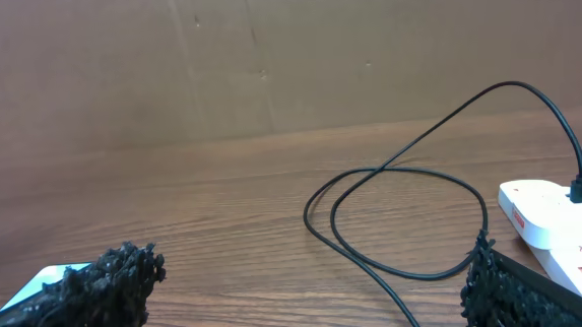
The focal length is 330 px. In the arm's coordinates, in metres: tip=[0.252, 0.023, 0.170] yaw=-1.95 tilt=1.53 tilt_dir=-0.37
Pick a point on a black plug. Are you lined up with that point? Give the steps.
Black plug: at (581, 184)
Going straight down, the gripper lands: below the image
Error right in the image ≈ 0.202 m
Error up in the image ≈ 0.155 m
Image right, in the arm's axes = (cos(yaw), sin(yaw)) = (cos(-1.95), sin(-1.95)) = (-0.370, -0.929)
Image up, in the arm's axes = (-sin(yaw), cos(yaw)) = (0.929, -0.370)
Move = error right × image right + error up × image up = 0.202 × (-0.370, -0.929) + 0.155 × (0.929, -0.370) = (0.069, -0.245) m
New position = tip + move = (0.252, 0.023) + (0.069, -0.245) = (0.321, -0.222) m
Length of the move = √(0.069² + (-0.245)²) = 0.255 m
Lined up (within 0.02 m)? 0.255 ≥ 0.02, so no
